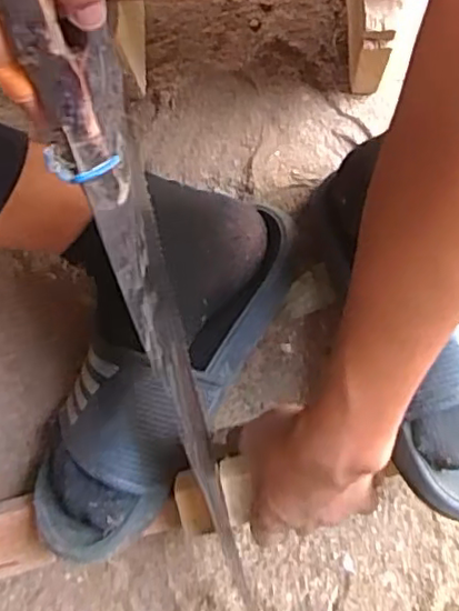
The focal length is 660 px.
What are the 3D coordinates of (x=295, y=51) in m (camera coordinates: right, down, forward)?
(0.059, -0.227, 0.558)

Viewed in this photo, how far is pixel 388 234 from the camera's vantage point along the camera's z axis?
0.277m

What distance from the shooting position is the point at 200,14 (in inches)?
22.21

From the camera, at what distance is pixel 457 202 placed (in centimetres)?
24.3

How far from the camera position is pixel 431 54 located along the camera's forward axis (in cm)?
22.6

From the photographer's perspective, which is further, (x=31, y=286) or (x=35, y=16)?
(x=31, y=286)

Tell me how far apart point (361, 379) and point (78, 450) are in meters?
0.224

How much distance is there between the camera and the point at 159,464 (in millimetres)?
461

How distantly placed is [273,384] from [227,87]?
25.4 cm

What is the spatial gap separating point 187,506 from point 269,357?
0.433ft

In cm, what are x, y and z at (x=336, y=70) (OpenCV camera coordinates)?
(9.4, -20.6, 54.9)

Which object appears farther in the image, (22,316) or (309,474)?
(22,316)

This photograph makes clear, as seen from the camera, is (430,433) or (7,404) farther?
(7,404)

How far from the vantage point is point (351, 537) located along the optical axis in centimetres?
54.1

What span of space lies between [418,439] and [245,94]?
1.039 feet

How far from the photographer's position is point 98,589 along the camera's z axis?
55.7 cm

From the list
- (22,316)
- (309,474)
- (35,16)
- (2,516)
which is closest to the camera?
(35,16)

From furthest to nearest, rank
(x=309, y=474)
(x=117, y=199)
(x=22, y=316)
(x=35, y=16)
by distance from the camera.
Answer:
(x=22, y=316) → (x=309, y=474) → (x=117, y=199) → (x=35, y=16)

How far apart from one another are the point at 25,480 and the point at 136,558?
0.338 feet

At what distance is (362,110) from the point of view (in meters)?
0.552

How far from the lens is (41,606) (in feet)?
1.843

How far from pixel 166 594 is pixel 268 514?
0.550 feet

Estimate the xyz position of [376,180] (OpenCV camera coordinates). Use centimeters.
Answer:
(6.5, -5.5, 28.1)
